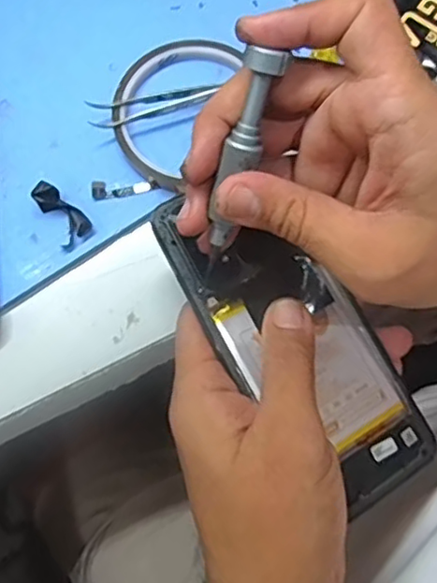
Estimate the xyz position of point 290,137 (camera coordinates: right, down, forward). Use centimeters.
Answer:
(3.0, -6.5, 25.8)

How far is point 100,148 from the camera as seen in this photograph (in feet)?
1.133

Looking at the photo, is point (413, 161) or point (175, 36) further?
point (175, 36)

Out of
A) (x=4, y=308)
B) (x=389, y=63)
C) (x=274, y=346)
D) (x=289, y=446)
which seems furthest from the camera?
(x=4, y=308)

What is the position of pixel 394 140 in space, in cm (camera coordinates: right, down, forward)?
(6.1, -5.2, 21.5)

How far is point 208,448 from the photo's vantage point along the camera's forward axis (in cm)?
25.3

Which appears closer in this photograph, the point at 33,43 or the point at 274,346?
the point at 274,346

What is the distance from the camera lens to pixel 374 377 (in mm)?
300

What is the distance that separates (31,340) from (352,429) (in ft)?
0.550

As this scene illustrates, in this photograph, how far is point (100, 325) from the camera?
0.335 meters

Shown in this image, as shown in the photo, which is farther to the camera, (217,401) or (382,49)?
(217,401)

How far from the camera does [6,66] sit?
0.356 m

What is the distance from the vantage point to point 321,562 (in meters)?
0.244

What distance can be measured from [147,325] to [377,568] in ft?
0.522

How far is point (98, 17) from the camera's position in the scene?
0.363 meters

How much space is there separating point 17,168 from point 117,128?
0.202 feet

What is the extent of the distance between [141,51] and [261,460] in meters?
0.242

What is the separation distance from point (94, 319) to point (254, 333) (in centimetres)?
9.5

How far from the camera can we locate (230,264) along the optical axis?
293 mm

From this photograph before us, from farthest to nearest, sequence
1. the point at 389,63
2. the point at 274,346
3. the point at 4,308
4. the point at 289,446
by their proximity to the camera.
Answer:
the point at 4,308 → the point at 274,346 → the point at 289,446 → the point at 389,63

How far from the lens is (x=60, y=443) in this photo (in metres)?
0.525

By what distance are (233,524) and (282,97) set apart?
6.38 inches

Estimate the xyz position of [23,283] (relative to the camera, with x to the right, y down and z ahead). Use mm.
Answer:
(-105, -5, 333)
